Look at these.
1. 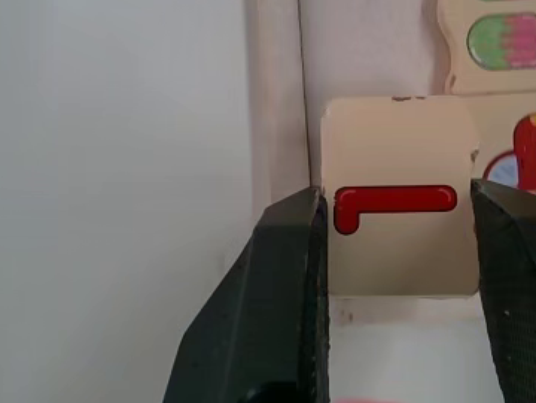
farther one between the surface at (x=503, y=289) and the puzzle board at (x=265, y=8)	puzzle board at (x=265, y=8)
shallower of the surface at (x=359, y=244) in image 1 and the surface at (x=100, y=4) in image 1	surface at (x=359, y=244) in image 1
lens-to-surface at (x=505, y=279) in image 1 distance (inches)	3.2
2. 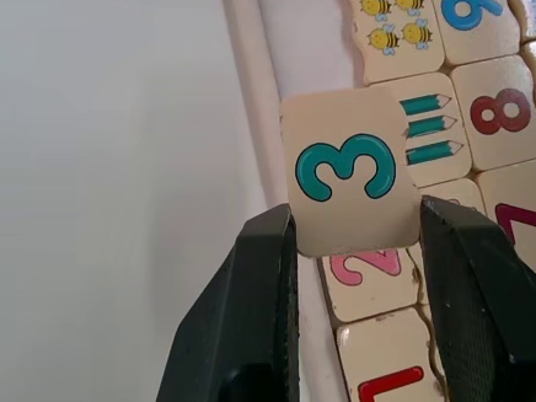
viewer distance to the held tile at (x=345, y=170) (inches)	3.8
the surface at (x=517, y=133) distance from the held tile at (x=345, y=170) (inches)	3.4
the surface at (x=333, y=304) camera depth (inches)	5.9
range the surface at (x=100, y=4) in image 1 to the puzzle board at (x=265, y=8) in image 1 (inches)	1.3
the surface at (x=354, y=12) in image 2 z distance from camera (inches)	6.0
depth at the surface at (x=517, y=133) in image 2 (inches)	5.9
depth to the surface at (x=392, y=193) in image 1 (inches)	3.7
